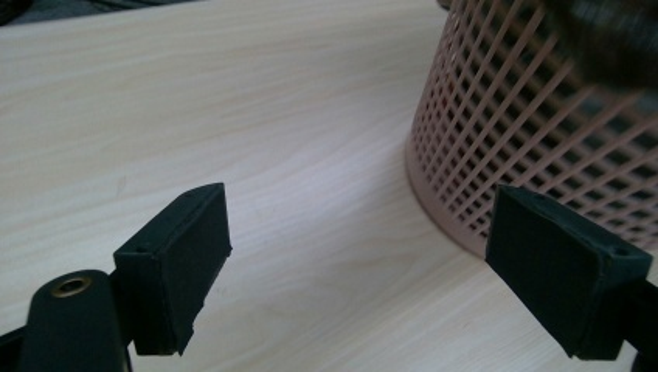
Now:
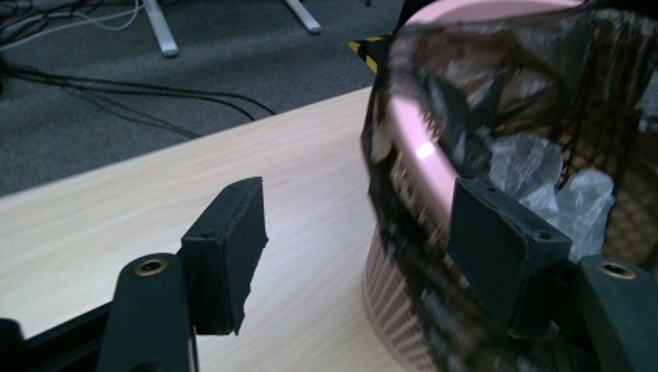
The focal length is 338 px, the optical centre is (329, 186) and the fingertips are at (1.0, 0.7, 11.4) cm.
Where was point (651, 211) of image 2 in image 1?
out of view
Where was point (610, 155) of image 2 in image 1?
out of view
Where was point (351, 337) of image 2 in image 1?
[387, 202]
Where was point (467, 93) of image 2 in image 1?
out of view
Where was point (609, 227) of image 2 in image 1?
out of view
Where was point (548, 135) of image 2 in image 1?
out of view
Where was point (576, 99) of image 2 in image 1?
out of view
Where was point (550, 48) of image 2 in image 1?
out of view
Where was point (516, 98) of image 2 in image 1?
out of view
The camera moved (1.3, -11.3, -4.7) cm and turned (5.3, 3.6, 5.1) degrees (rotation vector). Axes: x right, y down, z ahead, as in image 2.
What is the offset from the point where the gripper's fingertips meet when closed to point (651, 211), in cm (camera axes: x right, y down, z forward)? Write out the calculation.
Match in image 1: out of view, so can't triangulate
Estimated depth ≈ 23.9 cm
Right of the camera ≈ 23.0 cm
Down from the camera ≈ 1.8 cm
From the fingertips = (right, down, depth) − fingertips = (23.0, 1.8, 23.9) − (1.0, 0.7, 11.4) = (22.0, 1.1, 12.5) cm
Between the fingers? no
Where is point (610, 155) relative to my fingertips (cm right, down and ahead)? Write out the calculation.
Match in image 1: out of view, so can't triangulate
Estimated depth ≈ 25.5 cm
Right of the camera ≈ 21.5 cm
Down from the camera ≈ -2.3 cm
From the fingertips = (right, down, depth) − fingertips = (21.5, -2.3, 25.5) − (1.0, 0.7, 11.4) = (20.5, -3.0, 14.1) cm
Between the fingers? no
